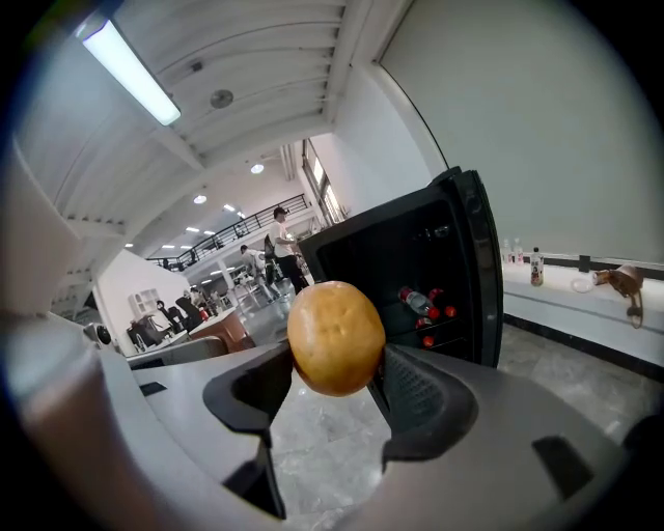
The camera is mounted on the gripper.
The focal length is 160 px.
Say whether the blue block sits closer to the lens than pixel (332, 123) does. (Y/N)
not found
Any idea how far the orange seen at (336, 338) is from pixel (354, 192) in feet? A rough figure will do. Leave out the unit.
9
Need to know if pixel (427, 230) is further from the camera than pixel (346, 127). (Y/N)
N
